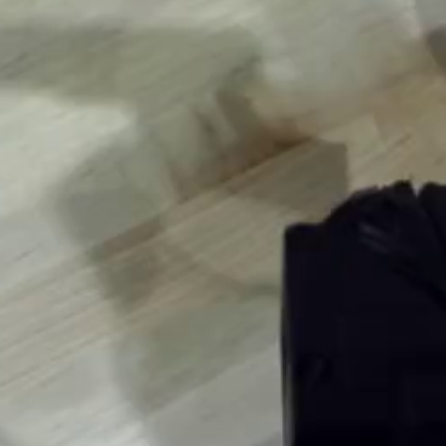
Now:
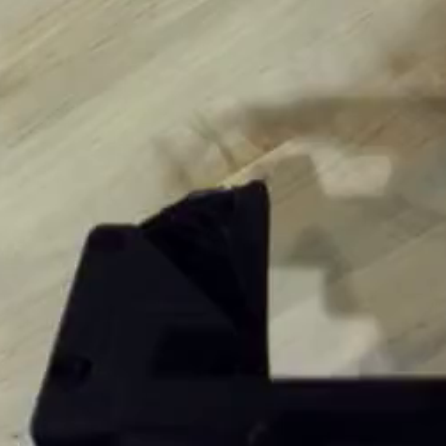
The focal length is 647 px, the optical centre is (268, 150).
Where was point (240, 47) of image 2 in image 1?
[263, 19]
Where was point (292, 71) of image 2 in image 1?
[320, 59]
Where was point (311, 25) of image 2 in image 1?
[347, 8]
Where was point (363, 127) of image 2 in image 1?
[390, 133]
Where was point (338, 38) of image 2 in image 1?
[375, 27]
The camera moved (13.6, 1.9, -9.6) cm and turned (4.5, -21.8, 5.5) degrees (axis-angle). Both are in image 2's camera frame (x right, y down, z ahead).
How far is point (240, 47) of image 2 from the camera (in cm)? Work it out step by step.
In image 1: (263, 19)
Lens distortion: small
With the camera's turn undone = (263, 19) rotated by (-4.5, 21.8, -5.5) degrees = (508, 53)
Parallax in x = 508 - 240 = 268 px
Pixels from centre = 508 - 268 = 240 px
Depth = (focal length * move right - pixels from centre * move ahead) / parallax = (647 * 13.6 - 240 * (-9.6)) / 268 = (8799.2 - (-2304)) / 268 = 11103.2 / 268 = 41.4 cm
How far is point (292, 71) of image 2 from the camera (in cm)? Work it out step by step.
In image 1: (320, 59)
Lens distortion: small
With the camera's turn undone = (320, 59) rotated by (-4.5, 21.8, -5.5) degrees = (579, 86)
Parallax in x = 579 - 292 = 287 px
Pixels from centre = 579 - 268 = 311 px
Depth = (focal length * move right - pixels from centre * move ahead) / parallax = (647 * 13.6 - 311 * (-9.6)) / 287 = (8799.2 - (-2985.6)) / 287 = 11784.8 / 287 = 41.1 cm
